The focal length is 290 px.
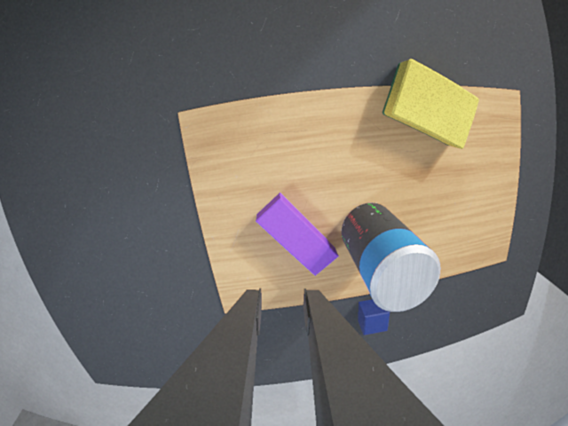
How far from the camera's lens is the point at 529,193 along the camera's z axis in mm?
336

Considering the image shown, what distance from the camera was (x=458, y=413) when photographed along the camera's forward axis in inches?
61.89

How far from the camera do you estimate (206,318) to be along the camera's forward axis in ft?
1.241

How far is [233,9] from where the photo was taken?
253mm

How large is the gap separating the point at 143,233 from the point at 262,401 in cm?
139.9

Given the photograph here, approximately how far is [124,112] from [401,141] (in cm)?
31.5

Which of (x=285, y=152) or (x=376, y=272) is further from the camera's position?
(x=285, y=152)

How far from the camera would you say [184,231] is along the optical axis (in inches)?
13.15

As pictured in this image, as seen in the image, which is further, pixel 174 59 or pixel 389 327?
pixel 389 327

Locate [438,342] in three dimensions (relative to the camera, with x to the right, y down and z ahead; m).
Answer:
(0.266, 0.221, 0.420)

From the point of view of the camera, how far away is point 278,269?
35.2cm

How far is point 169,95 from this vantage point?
281 millimetres

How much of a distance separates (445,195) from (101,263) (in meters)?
0.462

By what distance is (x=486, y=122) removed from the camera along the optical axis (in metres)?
0.298

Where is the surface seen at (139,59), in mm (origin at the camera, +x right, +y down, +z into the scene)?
(-159, -170, 265)

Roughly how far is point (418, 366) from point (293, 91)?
1.554 m

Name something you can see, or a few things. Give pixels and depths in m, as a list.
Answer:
- sponge (430, 104): 0.262 m
- block (296, 234): 0.310 m
- cube (372, 318): 0.347 m
- can (390, 257): 0.217 m

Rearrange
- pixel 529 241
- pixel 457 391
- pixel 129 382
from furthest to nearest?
pixel 457 391 > pixel 129 382 > pixel 529 241
